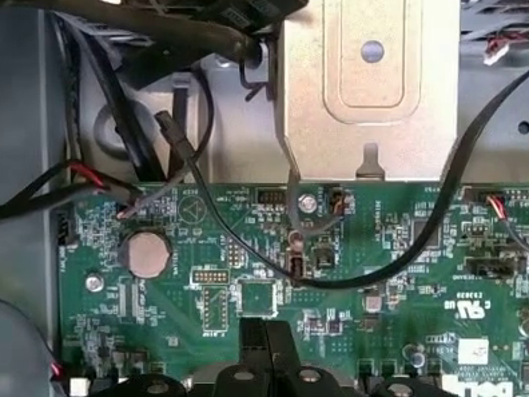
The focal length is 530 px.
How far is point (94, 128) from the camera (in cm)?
24.7
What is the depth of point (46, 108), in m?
0.227
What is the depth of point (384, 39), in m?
0.144
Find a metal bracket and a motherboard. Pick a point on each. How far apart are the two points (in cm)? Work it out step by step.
Metal bracket: at (369, 52), depth ≈ 14.4 cm
Motherboard: at (485, 317), depth ≈ 23.1 cm
Offset across the image ≈ 12.3 cm
Depth offset = 23.1 − 14.4 = 8.7 cm
Total distance = √(offset across the image² + depth offset²) = √(12.3² + 8.7²) = 15.1 cm
